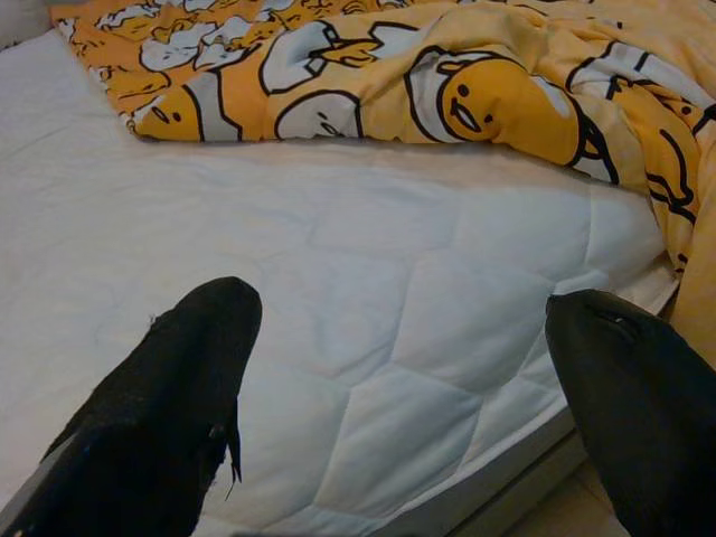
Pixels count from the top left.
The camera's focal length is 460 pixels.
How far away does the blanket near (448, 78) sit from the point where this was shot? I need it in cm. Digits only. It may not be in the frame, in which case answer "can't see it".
41.4
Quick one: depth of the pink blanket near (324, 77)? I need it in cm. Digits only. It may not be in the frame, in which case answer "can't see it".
can't see it
